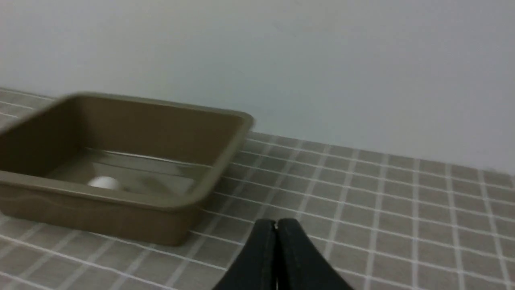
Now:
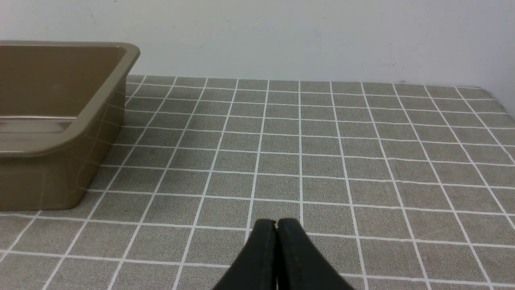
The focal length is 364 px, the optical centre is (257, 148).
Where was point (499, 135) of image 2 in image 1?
out of view
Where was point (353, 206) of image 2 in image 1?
out of view
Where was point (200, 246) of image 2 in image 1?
out of view
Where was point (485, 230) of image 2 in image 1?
out of view
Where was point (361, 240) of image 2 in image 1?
out of view
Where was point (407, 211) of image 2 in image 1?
out of view
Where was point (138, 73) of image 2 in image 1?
hidden
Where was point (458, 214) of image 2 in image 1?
out of view
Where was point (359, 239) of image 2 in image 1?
out of view
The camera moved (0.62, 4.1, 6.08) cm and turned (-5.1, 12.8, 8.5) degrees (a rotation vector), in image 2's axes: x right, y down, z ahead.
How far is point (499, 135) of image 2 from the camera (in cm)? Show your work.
Same point in image 1: out of view, so can't triangulate
Depth ≈ 49.3 cm
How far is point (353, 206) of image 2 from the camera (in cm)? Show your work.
Same point in image 1: out of view, so can't triangulate
Depth ≈ 37.4 cm
